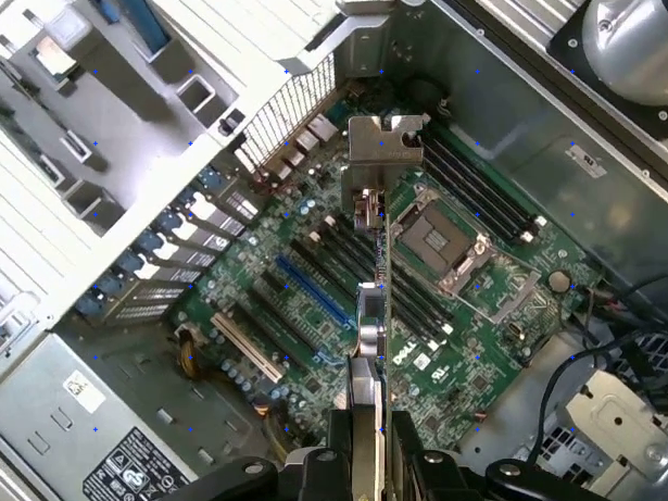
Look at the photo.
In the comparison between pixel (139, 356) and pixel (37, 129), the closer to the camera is pixel (139, 356).
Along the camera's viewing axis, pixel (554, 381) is 35 cm out.
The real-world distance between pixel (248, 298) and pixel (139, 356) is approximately 12 cm.
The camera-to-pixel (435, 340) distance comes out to 39 cm.
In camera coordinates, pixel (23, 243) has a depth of 45 cm.
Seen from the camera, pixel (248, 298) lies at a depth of 41 cm.
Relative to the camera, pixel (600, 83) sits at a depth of 45 cm.
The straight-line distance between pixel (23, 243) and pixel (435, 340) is 44 cm.
